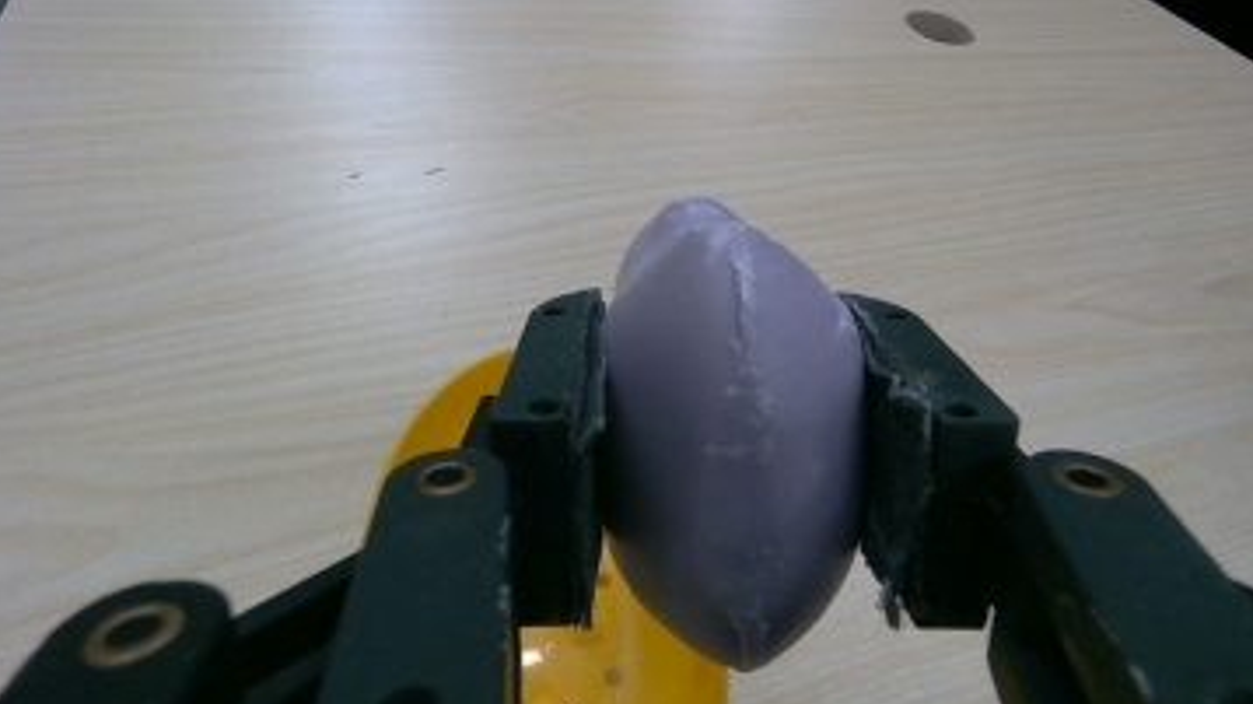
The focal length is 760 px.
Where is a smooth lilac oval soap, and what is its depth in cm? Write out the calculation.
Location: (733, 352)
Edge pixels: (614, 434), (859, 434)
Span in pixels = 859 - 614 = 245 px
Real span ≈ 2.7 cm
Depth = focal length · real span / span in pixels = 760 · 2.7 / 245 = 8.4 cm
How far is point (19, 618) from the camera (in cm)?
19.1
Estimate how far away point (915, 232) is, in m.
0.362
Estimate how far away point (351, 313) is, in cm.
27.8
